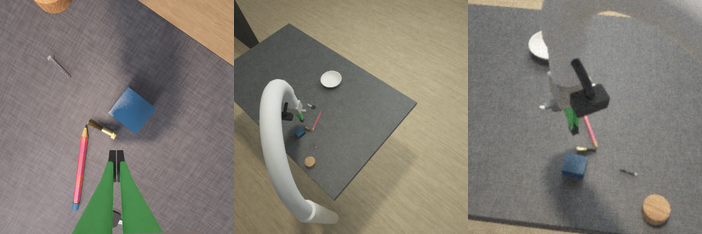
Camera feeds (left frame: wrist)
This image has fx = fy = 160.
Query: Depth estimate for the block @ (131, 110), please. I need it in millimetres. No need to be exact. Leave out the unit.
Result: 201
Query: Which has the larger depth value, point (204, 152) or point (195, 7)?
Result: point (195, 7)
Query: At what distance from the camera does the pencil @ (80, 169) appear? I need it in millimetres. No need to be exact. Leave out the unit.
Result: 229
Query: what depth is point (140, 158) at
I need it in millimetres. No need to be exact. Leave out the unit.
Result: 234
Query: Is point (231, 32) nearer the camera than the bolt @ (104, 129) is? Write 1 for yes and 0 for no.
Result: 0
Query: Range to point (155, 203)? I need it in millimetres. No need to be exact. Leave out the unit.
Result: 244
